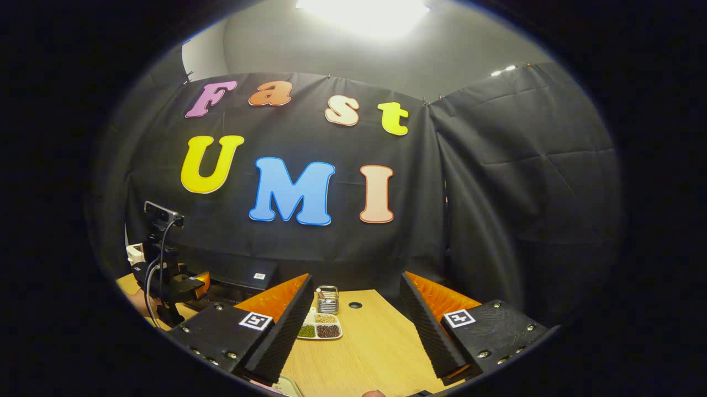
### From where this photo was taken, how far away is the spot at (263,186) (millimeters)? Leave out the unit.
684

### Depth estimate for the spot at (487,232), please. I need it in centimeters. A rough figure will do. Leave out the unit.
66

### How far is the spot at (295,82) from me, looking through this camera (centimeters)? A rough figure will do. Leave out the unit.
78

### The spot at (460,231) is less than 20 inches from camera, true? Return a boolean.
False

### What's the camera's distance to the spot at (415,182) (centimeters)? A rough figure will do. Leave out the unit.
90

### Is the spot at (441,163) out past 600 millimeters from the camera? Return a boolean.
True

